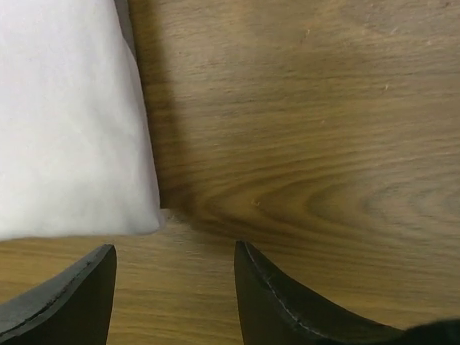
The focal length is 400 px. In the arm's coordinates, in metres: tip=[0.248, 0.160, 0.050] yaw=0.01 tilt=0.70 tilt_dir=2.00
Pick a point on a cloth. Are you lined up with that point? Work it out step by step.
Cloth: pixel (7, 130)
Where the gripper would land if lowered straight down: (195, 231)
Gap right in the picture ≈ -0.072 m
Gap up in the picture ≈ 0.045 m
Picture right, in the arm's axes = (cos(yaw), sin(yaw)) = (cos(0.01), sin(0.01)) = (1.000, 0.010)
Picture up, in the arm's axes = (-sin(yaw), cos(yaw)) = (-0.010, 1.000)
Move = gap right · picture right + gap up · picture up = -0.072 · (1.000, 0.010) + 0.045 · (-0.010, 1.000) = (-0.072, 0.044) m
New position = tip + move = (0.248, 0.160) + (-0.072, 0.044) = (0.176, 0.204) m
Length of the move = √((-0.072)² + 0.044²) = 0.084 m
Lined up (within 0.02 m)? 0.084 ≥ 0.02, so no
